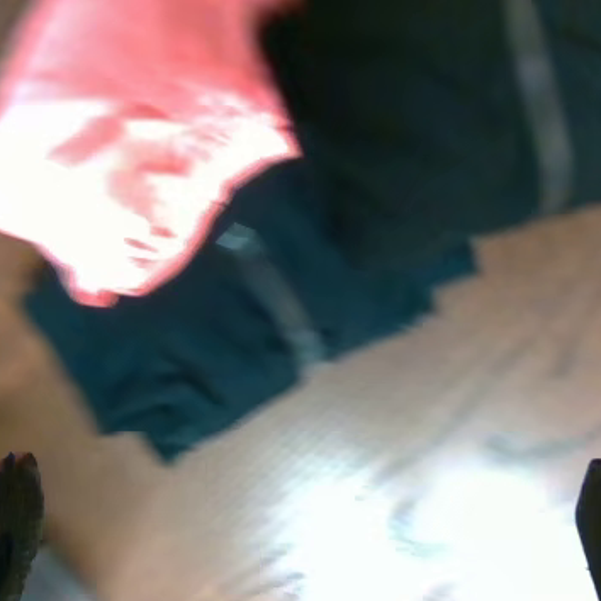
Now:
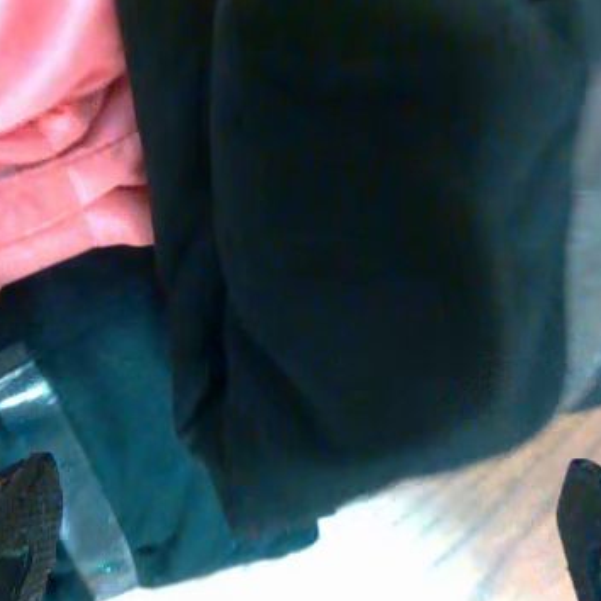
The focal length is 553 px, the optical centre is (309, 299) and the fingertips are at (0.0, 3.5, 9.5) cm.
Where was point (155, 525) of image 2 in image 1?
[327, 315]
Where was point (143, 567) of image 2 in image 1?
[325, 342]
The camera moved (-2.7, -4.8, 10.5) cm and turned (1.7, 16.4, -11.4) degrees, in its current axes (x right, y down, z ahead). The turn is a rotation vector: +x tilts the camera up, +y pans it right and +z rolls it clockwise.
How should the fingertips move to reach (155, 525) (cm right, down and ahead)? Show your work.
Same point in image 1: (327, 315)
Lens distortion: small
Without the rotation = (327, 315) rotated by (-1.7, -16.4, 11.4) degrees = (161, 319)
Parallax in y = 319 - 525 = -206 px
Pixels from centre = 319 - 299 = 20 px
Depth = (focal length × move down - pixels from centre × move ahead) / parallax = (553 × (-4.8) - 20 × 10.5) / (-206) = (-2654.4 - 210) / (-206) = -2864.4 / (-206) = 13.9 cm
Right of the camera = (x - centre x) × depth / focal length = (155 - 309) × 13.9 / 553 = -3.9 cm
Down from the camera = (y - centre y) × depth / focal length = (525 - 299) × 13.9 / 553 = 5.7 cm
Offset = (right, down, depth) - fingertips = (-3.9, 5.7, 13.9) - (0.0, 3.5, 9.5) = (-3.9, 2.2, 4.4) cm
Is that point where the fingertips would close? no
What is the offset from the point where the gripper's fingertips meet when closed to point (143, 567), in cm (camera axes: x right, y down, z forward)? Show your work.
Same point in image 1: (325, 342)
Lens distortion: small
Without the rotation = (325, 342) rotated by (-1.7, -16.4, 11.4) degrees = (153, 347)
Parallax in y = 347 - 567 = -220 px
Pixels from centre = 347 - 299 = 48 px
Depth = (focal length × move down - pixels from centre × move ahead) / parallax = (553 × (-4.8) - 48 × 10.5) / (-220) = (-2654.4 - 504) / (-220) = -3158.4 / (-220) = 14.4 cm
Right of the camera = (x - centre x) × depth / focal length = (143 - 309) × 14.4 / 553 = -4.3 cm
Down from the camera = (y - centre y) × depth / focal length = (567 - 299) × 14.4 / 553 = 7.0 cm
Offset = (right, down, depth) - fingertips = (-4.3, 7.0, 14.4) - (0.0, 3.5, 9.5) = (-4.3, 3.5, 4.9) cm
Is that point where the fingertips would close? no
